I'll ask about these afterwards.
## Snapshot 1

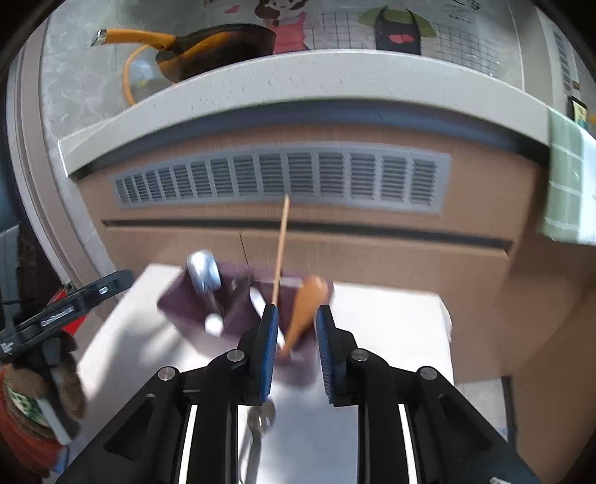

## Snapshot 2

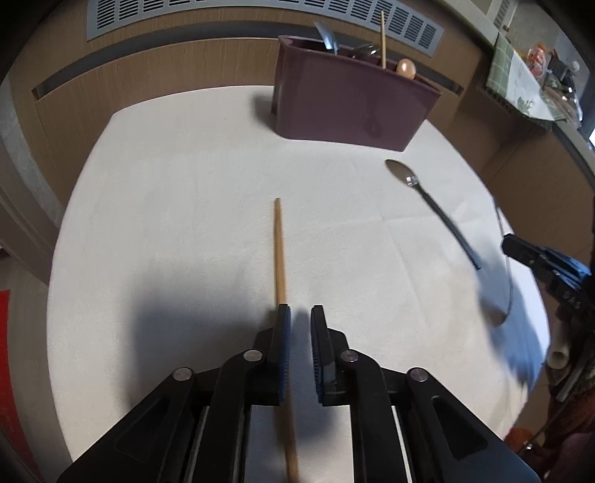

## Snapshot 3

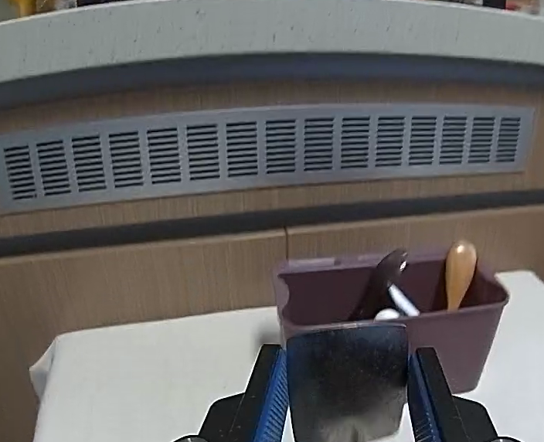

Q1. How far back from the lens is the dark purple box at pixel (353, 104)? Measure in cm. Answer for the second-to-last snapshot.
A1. 19.6

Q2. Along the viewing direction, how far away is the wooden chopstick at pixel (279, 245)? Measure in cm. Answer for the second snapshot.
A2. 16.2

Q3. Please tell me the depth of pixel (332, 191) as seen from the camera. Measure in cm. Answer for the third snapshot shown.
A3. 49.0

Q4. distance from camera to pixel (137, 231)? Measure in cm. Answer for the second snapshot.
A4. 14.4

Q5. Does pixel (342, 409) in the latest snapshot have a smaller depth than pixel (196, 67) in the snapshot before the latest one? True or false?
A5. true

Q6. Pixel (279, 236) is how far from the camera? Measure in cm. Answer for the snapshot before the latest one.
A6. 16.6

